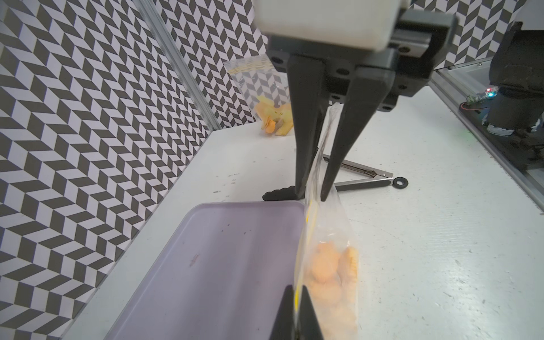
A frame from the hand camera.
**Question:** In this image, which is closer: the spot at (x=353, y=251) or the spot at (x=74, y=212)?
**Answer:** spot at (x=353, y=251)

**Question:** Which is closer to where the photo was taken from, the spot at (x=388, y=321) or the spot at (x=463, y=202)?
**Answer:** spot at (x=388, y=321)

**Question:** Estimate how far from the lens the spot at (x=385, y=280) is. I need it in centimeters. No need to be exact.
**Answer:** 23

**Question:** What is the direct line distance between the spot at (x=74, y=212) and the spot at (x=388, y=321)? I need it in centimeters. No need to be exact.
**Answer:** 55

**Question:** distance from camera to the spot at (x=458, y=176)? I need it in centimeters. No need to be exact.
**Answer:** 30

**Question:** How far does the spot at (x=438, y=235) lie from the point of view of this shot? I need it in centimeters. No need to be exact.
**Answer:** 25

